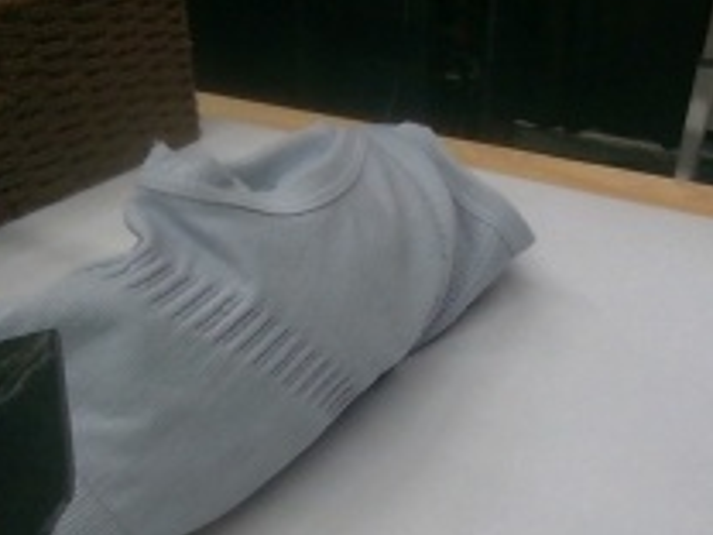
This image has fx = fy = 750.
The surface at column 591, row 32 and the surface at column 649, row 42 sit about 15 centimetres from each other.
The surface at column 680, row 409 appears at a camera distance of 28 centimetres.
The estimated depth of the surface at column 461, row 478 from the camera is 25 centimetres.
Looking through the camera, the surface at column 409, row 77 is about 174 centimetres away.
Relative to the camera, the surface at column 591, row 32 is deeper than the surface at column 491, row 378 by 175 centimetres.
